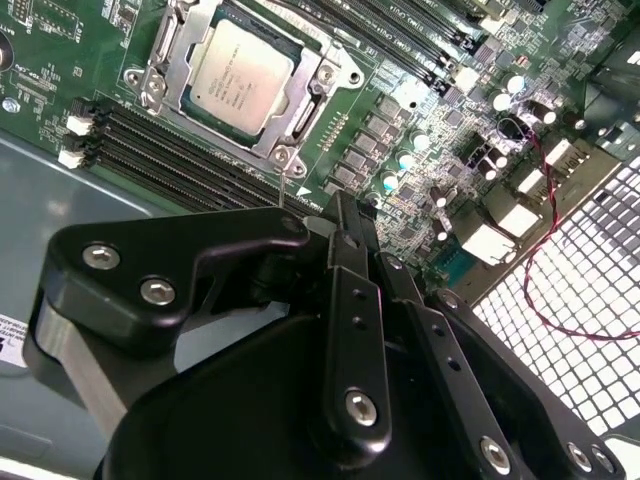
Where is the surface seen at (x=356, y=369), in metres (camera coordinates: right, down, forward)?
(0.007, 0.023, 0.070)

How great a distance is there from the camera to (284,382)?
0.07 metres

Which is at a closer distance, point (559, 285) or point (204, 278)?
point (204, 278)

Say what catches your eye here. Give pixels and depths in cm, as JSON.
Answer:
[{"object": "cpu cover", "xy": [163, 83], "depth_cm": 19.0}]

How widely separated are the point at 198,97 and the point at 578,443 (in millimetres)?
193

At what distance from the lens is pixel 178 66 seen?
18.5cm

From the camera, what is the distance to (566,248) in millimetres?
179

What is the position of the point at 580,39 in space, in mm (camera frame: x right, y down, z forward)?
(119, -91, 179)

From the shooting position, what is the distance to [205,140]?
0.21 meters

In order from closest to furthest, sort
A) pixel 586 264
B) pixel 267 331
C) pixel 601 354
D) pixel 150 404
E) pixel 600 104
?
pixel 150 404
pixel 267 331
pixel 601 354
pixel 586 264
pixel 600 104

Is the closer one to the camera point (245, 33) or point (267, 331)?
point (267, 331)

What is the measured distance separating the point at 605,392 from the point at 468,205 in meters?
0.11

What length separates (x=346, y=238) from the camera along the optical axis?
121mm

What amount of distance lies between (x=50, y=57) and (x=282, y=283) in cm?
17.8

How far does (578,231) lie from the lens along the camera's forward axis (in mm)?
177

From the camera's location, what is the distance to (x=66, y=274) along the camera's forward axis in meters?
0.07

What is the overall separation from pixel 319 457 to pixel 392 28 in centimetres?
17.6

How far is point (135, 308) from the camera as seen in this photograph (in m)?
0.07
